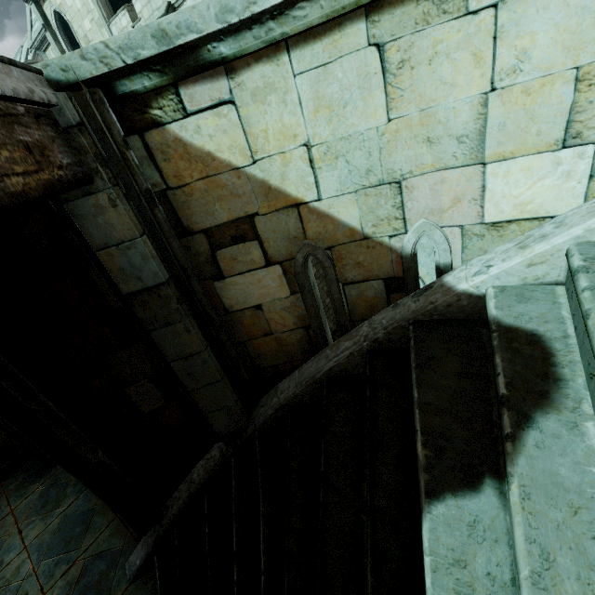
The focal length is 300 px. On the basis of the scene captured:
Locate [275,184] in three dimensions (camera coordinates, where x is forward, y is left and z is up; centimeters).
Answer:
(235, 17, 89)

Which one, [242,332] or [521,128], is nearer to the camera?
[521,128]

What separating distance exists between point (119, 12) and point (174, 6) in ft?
14.9

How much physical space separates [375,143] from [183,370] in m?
2.43

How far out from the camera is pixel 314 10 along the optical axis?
172cm

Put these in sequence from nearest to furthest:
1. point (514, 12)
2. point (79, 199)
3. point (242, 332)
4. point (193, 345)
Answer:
1. point (514, 12)
2. point (79, 199)
3. point (193, 345)
4. point (242, 332)

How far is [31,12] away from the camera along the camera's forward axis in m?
20.9

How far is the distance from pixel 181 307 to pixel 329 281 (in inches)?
50.7

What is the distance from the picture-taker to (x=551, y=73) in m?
1.59

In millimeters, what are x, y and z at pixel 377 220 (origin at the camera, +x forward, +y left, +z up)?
(2373, -641, 612)

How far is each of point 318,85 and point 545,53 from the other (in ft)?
4.06

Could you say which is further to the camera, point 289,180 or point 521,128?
point 289,180

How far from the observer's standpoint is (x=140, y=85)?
1968mm

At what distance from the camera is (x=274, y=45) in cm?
189

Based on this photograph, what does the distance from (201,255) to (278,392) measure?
5.23ft

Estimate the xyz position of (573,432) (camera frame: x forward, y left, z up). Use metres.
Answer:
(1.11, -1.02, -0.50)

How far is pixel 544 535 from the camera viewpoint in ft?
2.96

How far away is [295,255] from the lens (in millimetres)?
2658

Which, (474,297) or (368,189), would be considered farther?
(368,189)

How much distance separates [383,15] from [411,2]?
0.15 meters

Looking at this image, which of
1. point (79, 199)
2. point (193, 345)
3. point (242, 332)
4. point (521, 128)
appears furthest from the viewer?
point (242, 332)

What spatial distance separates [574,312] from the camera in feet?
4.92

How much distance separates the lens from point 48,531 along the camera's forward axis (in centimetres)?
423
